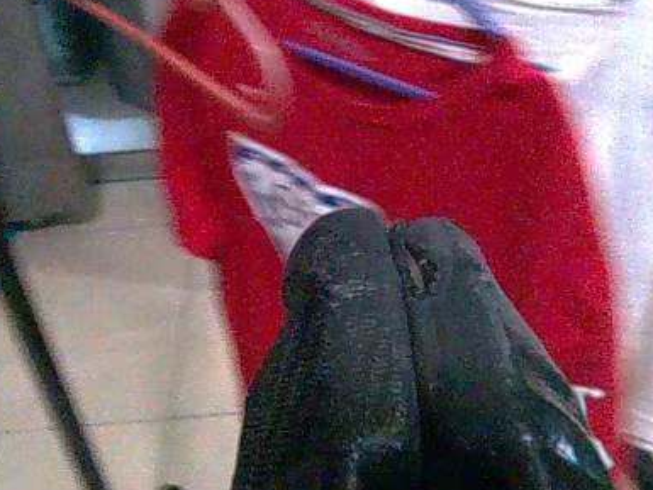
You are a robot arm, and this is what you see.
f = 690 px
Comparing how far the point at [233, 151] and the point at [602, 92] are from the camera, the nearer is the point at [602, 92].
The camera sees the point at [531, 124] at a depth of 340 mm.
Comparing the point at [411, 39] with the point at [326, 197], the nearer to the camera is the point at [411, 39].
